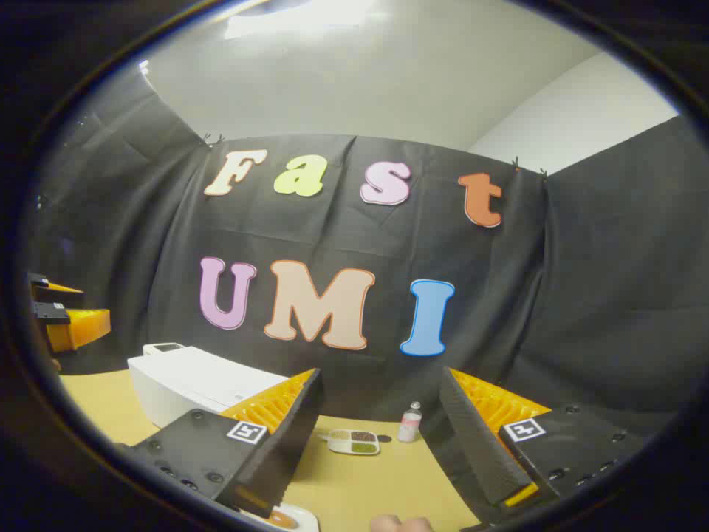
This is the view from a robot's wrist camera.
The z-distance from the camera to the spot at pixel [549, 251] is 72 cm.
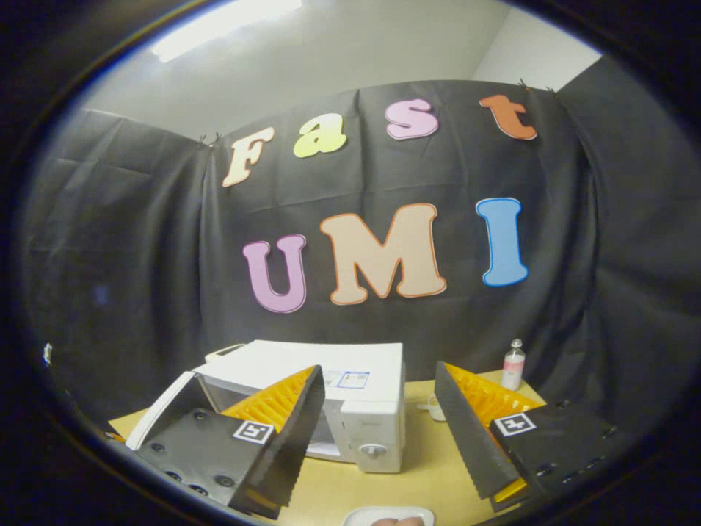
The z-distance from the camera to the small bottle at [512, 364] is 49 cm.
